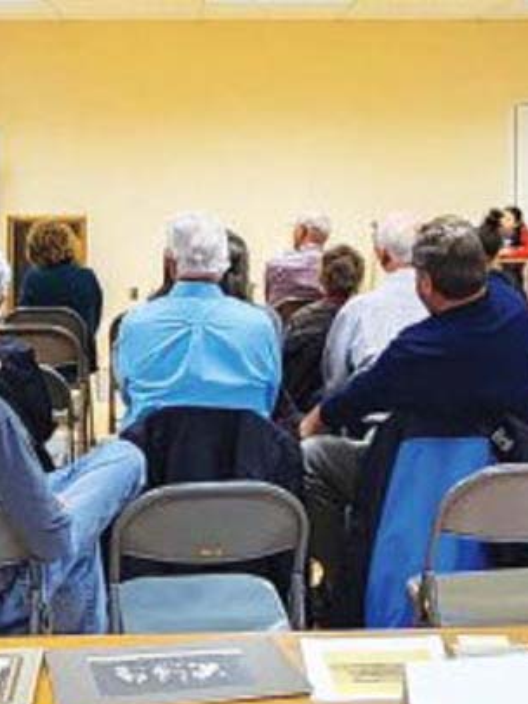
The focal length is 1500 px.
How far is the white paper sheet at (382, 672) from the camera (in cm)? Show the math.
Endpoints: (302, 662), (446, 656)
Physical size ≈ 19.5 cm
Apparent size = √((446 − 302)² + (662 − 656)²) = 144 px
Depth = focal length × physical size / apparent size = 1500 × 19.5 / 144 = 203.1 cm
